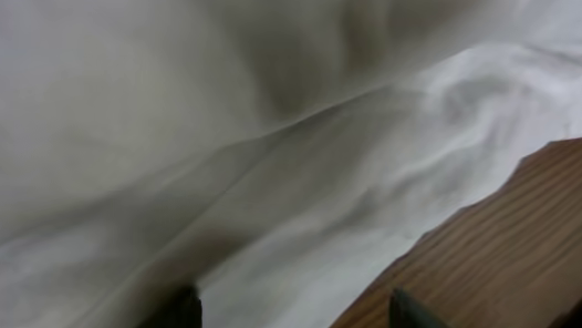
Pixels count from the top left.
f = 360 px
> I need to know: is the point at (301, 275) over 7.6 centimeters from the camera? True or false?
true
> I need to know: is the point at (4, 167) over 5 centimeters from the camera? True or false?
true
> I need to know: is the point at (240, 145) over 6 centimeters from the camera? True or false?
true
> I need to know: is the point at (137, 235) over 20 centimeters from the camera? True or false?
false
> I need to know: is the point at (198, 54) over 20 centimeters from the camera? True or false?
false
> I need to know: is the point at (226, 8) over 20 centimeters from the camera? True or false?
false
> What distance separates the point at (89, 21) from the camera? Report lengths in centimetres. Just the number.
7.9
